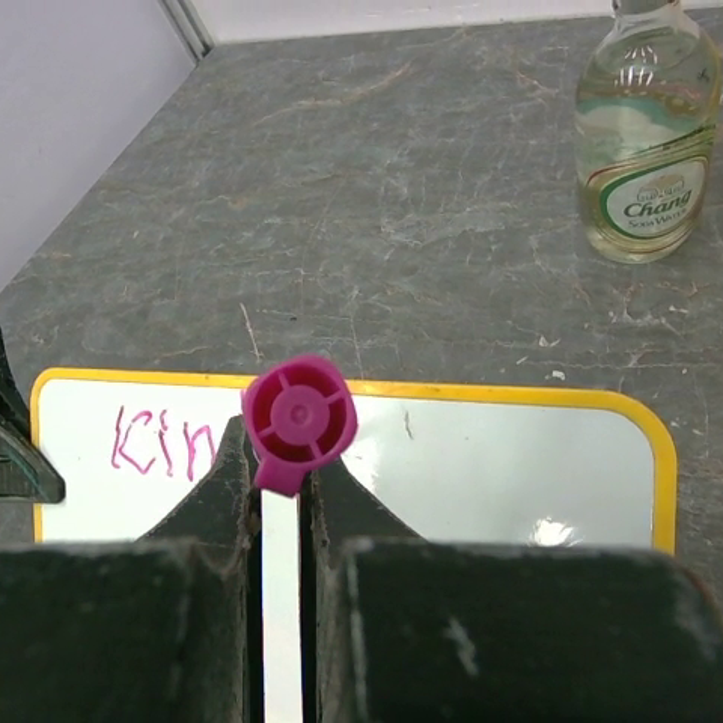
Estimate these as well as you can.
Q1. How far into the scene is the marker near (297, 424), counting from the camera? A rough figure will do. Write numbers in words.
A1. Nine centimetres

